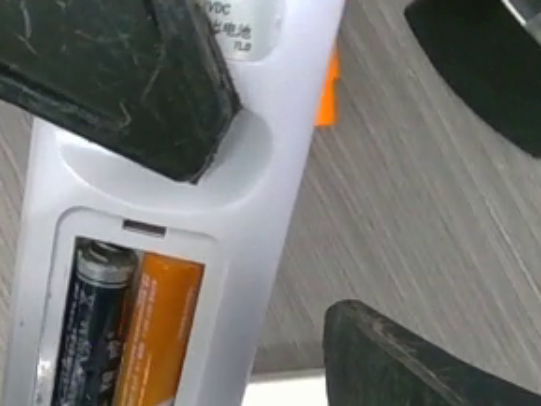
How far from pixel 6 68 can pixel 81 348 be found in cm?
5.1

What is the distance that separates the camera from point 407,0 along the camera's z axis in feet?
1.280

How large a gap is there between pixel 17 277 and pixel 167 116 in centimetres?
4.4

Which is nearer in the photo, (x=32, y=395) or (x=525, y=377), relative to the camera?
(x=32, y=395)

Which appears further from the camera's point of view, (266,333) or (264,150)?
(266,333)

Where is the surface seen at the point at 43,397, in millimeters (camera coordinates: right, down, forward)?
(-40, 35, 139)

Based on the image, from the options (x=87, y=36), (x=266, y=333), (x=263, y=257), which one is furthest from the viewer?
(x=266, y=333)

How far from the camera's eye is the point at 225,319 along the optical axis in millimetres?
136

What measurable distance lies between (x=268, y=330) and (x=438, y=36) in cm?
14.9

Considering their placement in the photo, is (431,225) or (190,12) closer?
(190,12)

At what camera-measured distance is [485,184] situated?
0.389 meters

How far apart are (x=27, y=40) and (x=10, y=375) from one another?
64 millimetres

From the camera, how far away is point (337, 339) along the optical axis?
0.144m

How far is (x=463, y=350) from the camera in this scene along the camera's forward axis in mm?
382

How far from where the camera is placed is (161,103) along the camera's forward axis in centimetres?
11.1

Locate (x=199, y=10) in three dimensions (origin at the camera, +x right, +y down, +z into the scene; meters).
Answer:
(-0.010, -0.027, 0.112)

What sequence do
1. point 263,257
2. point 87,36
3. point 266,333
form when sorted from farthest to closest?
point 266,333, point 263,257, point 87,36

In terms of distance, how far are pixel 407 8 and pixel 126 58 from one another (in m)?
0.301

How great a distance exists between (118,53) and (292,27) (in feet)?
0.089

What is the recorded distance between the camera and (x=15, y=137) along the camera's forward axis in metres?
0.361

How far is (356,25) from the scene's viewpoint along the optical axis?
38.6 centimetres

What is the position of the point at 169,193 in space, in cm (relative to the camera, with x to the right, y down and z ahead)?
(-1.6, -0.1, 12.5)

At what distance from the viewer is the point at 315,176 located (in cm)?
37.9
